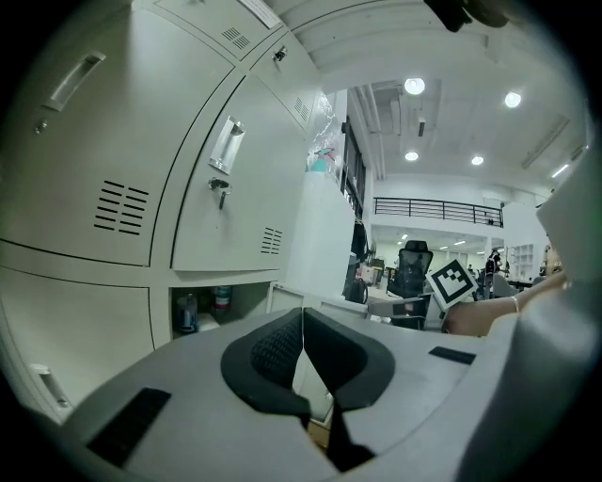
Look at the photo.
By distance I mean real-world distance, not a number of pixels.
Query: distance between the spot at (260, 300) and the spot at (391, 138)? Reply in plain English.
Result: I get 6.48 m.
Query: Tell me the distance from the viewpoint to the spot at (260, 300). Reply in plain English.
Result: It's about 0.45 m away.
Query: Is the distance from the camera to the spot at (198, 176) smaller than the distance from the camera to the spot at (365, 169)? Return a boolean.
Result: True
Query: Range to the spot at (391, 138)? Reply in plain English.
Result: 4.12 m from the camera.
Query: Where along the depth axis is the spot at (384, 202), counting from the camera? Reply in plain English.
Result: Estimated at 5.88 m.
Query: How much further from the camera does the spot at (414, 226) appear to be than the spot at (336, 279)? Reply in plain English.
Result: I'd say 4.46 m.
